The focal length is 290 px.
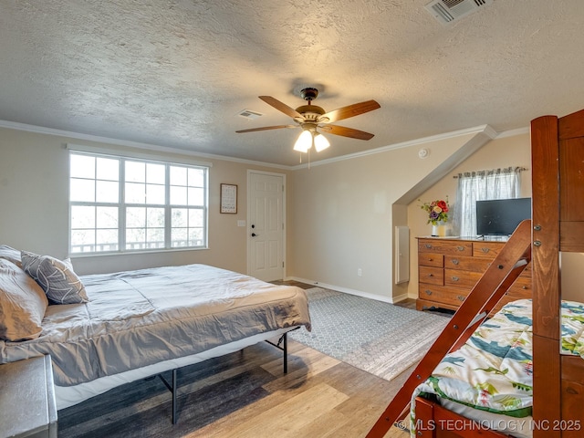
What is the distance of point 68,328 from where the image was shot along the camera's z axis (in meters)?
1.54

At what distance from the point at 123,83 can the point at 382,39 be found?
2.03 meters

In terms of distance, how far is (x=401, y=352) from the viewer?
2752 mm

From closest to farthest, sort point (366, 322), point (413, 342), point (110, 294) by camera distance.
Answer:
1. point (110, 294)
2. point (413, 342)
3. point (366, 322)

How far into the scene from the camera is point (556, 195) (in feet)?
2.50

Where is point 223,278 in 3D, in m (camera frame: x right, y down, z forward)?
(-0.67, 0.58, 2.79)

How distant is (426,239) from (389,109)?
197 centimetres

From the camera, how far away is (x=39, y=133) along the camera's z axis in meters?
3.51

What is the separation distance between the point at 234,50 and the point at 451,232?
3.78m

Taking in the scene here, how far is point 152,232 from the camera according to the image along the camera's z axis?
14.5 feet

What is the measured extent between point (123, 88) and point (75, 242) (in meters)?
2.42

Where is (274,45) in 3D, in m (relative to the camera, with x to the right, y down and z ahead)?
(-0.11, -1.11, 1.84)

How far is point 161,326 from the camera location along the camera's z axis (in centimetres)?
176

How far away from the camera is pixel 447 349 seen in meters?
1.12

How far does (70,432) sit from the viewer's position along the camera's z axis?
1.73 m

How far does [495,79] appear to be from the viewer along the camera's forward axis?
2305mm

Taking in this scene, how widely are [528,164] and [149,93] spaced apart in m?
4.35

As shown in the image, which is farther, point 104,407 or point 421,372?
point 104,407

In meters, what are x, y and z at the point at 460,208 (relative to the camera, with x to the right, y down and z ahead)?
(2.38, -0.15, 4.08)

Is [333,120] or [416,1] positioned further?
[333,120]

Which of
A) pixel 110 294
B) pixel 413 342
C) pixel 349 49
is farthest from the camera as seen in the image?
pixel 413 342

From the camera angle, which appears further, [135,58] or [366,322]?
[366,322]

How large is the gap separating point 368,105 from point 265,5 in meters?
0.96
